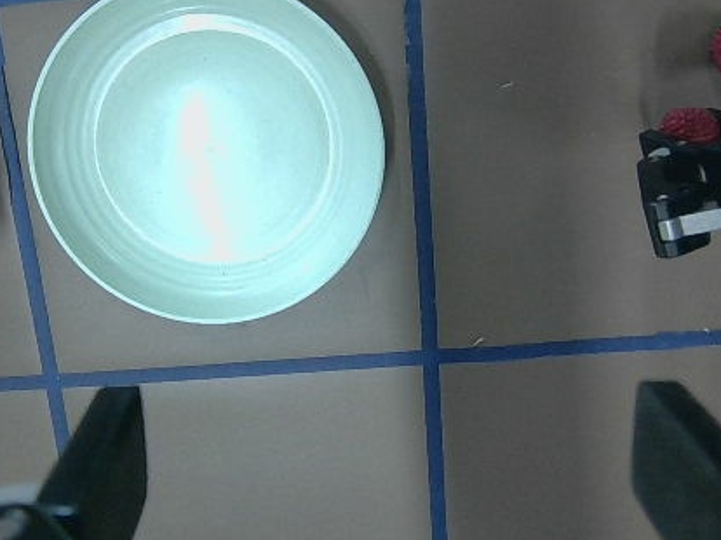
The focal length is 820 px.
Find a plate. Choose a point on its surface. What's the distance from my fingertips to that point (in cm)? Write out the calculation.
Where the fingertips would meet: pixel (388, 400), depth ≈ 15.9 cm
Plate: pixel (208, 140), depth ≈ 46.4 cm
Forward = object depth - fingertip depth = 46.4 - 15.9 = 30.5 cm
Right of the fingertips ≈ -8.1 cm
Down from the fingertips ≈ -7.4 cm
Distance = √(forward² + right² + down²) = √(30.5² + (-8.1)² + (-7.4)²) = 32.4 cm
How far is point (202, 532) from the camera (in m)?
0.538
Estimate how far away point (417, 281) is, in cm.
49.0
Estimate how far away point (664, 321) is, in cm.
49.1
